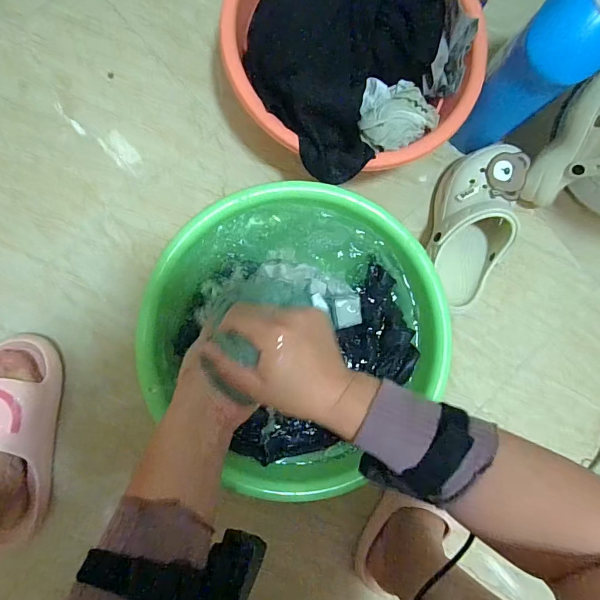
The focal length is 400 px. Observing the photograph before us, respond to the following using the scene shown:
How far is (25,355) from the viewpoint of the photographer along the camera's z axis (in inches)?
19.57

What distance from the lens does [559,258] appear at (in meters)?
0.659

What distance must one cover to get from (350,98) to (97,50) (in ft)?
1.287

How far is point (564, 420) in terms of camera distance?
646 millimetres

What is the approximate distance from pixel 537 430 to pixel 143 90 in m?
0.794

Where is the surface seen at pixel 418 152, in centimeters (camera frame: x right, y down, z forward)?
(15.2, -19.0, 51.4)

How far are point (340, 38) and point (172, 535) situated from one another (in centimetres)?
52.8

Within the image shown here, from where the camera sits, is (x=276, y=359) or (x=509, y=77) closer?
(x=276, y=359)

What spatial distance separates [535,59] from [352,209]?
272 mm

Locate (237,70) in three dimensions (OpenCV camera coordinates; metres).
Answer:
(-0.078, -0.286, 0.497)

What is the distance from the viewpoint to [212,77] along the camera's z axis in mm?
609

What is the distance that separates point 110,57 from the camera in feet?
1.942

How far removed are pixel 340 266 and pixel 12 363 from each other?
0.426 m

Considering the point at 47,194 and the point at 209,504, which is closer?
the point at 209,504

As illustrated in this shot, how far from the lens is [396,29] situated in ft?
1.606

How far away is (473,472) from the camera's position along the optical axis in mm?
287

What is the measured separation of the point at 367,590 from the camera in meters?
0.565

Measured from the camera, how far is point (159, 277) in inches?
18.18

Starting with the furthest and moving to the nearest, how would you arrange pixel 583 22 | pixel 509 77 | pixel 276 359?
pixel 509 77, pixel 583 22, pixel 276 359

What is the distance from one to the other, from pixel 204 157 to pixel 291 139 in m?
0.168

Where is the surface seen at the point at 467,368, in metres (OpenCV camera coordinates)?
(0.265, 0.108, 0.639)

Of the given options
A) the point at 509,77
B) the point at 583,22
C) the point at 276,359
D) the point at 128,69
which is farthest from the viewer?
the point at 128,69

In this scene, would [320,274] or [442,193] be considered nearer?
[320,274]
